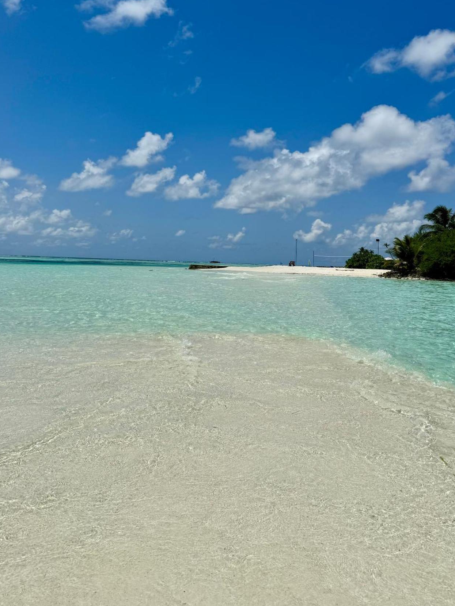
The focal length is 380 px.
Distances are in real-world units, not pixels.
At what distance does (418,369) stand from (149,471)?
4367 millimetres

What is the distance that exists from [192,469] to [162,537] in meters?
0.72

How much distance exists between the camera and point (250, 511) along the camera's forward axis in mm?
2382

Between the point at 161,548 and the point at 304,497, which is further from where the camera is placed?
the point at 304,497

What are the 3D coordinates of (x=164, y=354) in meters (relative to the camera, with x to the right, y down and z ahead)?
(-1.00, 0.82, 6.25)

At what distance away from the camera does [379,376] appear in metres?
5.23

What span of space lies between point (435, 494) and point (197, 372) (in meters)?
3.23

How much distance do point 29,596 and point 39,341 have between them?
18.9 feet

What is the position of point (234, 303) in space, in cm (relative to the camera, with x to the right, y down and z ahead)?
(25, 2, 1358)

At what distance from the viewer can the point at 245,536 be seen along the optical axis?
217 cm

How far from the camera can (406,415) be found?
3895 millimetres

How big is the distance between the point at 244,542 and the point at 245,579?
0.78 feet

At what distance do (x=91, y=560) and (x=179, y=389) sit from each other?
2.63 meters

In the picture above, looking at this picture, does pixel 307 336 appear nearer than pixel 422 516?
No

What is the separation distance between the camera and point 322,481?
2717 mm

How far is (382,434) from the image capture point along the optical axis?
3460 millimetres

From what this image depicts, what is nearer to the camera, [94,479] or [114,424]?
[94,479]

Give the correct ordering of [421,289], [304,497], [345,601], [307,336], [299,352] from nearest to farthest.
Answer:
[345,601], [304,497], [299,352], [307,336], [421,289]

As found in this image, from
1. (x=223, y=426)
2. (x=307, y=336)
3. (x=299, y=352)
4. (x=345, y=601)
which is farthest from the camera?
(x=307, y=336)

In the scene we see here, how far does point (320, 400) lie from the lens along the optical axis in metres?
4.31

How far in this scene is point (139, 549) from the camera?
6.84 ft

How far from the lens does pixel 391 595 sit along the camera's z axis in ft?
5.88

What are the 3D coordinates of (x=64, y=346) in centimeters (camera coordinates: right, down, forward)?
(-273, 73, 665)
